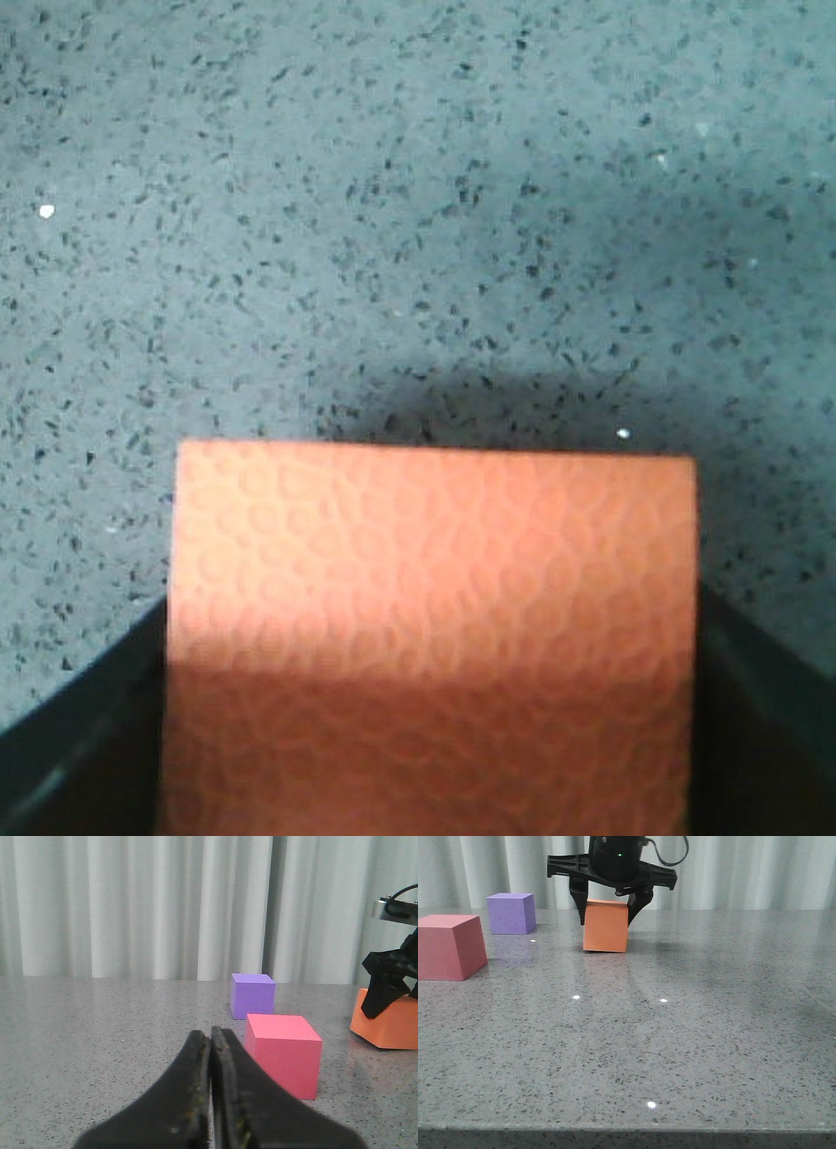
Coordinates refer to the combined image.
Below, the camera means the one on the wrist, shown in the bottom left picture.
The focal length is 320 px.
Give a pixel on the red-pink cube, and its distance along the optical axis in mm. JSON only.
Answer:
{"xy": [283, 1054], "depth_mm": 286}

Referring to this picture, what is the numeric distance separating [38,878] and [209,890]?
34.4cm

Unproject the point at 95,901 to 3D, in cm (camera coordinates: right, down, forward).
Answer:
(-23.1, -15.7, 65.4)

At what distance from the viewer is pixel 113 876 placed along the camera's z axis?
66.1cm

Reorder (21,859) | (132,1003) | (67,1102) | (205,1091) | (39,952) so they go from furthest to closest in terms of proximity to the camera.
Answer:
(39,952)
(21,859)
(132,1003)
(67,1102)
(205,1091)

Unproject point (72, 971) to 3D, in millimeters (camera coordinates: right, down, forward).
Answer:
(-307, -15, 722)

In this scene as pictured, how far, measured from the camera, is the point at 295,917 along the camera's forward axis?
0.709 m

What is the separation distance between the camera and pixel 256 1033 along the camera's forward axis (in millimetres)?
289

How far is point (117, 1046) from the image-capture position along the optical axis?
0.384 meters

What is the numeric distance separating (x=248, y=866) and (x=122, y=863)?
0.263 metres

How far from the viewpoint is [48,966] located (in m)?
0.693

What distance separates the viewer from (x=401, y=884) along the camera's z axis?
0.708 meters

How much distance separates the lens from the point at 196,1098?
0.229ft

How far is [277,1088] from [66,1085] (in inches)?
11.19

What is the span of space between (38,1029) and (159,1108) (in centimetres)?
41.8

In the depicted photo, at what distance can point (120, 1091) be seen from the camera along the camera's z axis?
11.71 inches

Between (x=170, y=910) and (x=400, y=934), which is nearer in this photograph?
(x=170, y=910)
